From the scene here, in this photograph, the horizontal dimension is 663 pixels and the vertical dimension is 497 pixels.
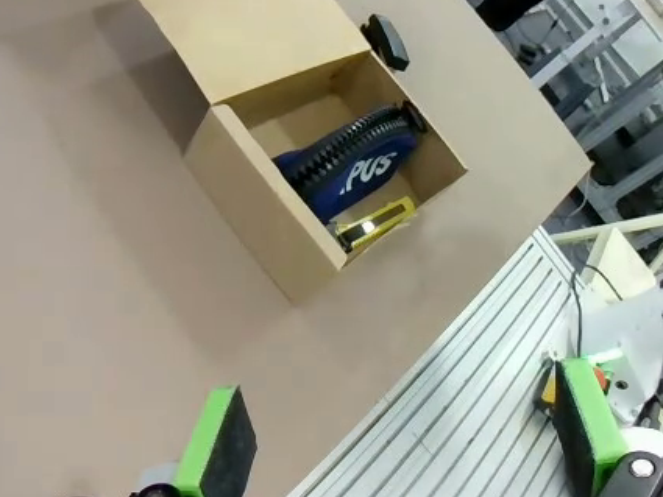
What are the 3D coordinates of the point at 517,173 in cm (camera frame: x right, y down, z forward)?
(28.0, -11.3, 82.2)

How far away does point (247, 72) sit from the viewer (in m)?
0.512

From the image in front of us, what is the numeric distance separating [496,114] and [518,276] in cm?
27.5

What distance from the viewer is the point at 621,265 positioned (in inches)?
48.69

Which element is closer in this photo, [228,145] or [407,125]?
[228,145]

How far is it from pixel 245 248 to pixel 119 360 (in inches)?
6.53

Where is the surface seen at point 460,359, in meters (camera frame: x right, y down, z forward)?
(0.182, 0.159, 0.780)

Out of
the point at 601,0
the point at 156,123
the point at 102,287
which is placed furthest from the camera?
the point at 601,0

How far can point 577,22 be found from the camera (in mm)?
3370

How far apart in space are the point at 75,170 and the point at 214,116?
0.448 ft

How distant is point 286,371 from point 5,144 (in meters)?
0.325

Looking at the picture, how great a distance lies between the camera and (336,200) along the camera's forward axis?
0.557m

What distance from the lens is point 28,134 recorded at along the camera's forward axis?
0.460 meters

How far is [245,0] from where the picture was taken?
55.7cm

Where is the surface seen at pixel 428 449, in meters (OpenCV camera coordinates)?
(0.120, 0.260, 0.691)

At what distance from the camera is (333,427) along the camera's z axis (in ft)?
1.621

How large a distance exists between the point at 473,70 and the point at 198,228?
591 millimetres

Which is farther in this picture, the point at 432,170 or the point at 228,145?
the point at 432,170

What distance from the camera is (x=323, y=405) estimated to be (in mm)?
501

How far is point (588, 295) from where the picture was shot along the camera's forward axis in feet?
3.292

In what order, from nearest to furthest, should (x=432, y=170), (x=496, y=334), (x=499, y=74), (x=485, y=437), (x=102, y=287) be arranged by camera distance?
(x=102, y=287), (x=432, y=170), (x=485, y=437), (x=496, y=334), (x=499, y=74)

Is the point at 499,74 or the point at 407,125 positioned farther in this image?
the point at 499,74

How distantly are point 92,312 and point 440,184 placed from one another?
0.404 meters
